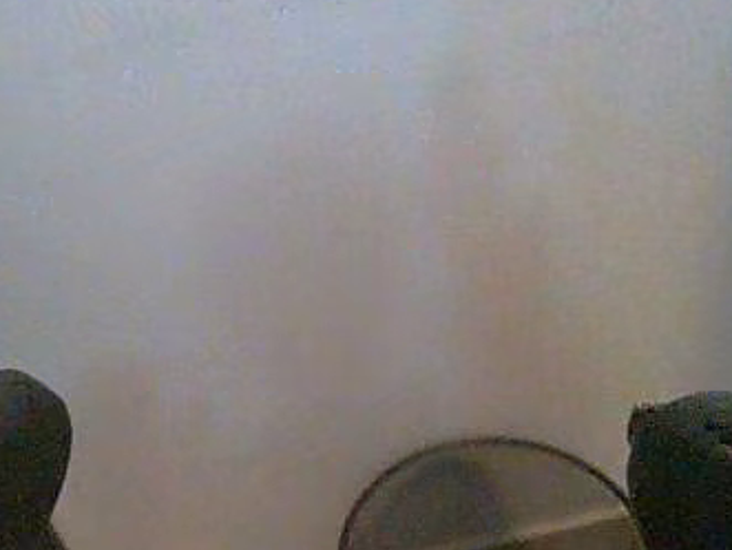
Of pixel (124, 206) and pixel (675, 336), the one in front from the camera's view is pixel (124, 206).
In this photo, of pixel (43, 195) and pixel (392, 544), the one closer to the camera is pixel (43, 195).
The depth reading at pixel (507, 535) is 96 cm.
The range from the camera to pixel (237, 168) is 68 cm.
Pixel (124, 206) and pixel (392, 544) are 48 cm apart.
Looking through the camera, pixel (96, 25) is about 60 cm away.
